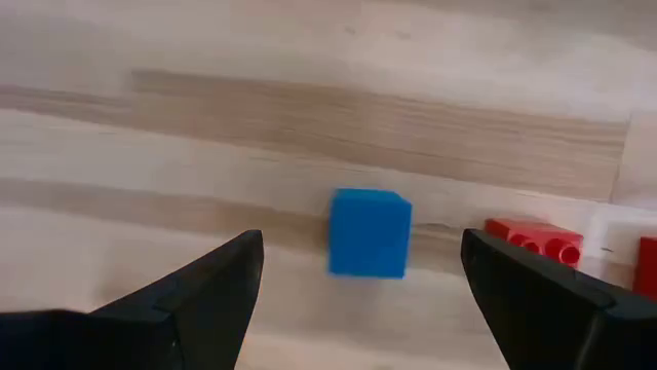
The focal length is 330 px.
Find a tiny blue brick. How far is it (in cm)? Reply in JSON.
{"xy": [371, 212], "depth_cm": 12.6}
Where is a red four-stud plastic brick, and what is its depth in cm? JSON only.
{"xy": [546, 239], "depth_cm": 13.6}
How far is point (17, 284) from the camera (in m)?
0.16
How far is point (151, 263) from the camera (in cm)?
16.1
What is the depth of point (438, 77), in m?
0.15
